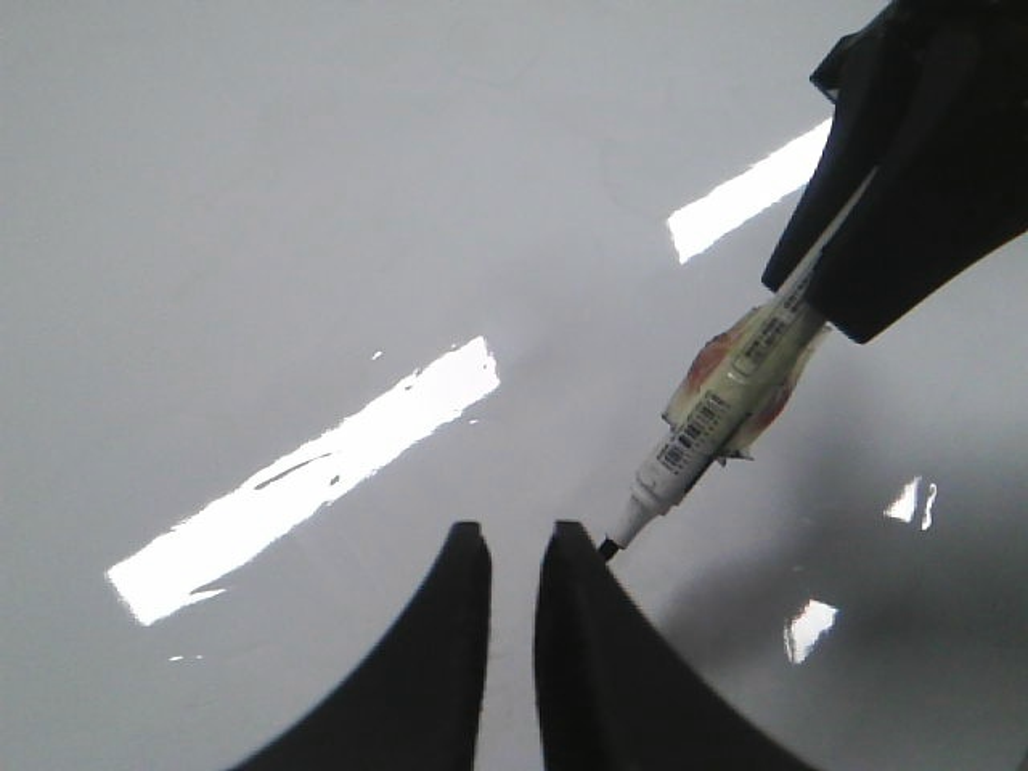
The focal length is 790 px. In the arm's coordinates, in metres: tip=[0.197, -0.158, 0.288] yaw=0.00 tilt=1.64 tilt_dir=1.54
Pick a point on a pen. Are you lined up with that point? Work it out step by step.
Pen: at (715, 418)
Spot straight below the gripper: (512, 578)
Error right in the picture ≈ 0.046 m
Error up in the picture ≈ 0.092 m
Picture right, in the arm's axes = (cos(yaw), sin(yaw)) = (cos(0.00), sin(0.00)) = (1.000, 0.000)
Picture up, in the arm's axes = (-sin(yaw), cos(yaw)) = (0.000, 1.000)
Move = error right * picture right + error up * picture up = 0.046 * (1.000, 0.000) + 0.092 * (0.000, 1.000) = (0.046, 0.092) m
Target = tip + move = (0.197, -0.158) + (0.046, 0.092) = (0.243, -0.066) m
Distance to move = sqrt(0.046^2 + 0.092^2) = 0.103 m
Lined up (within 0.02 m)? 0.103 >= 0.02, so no
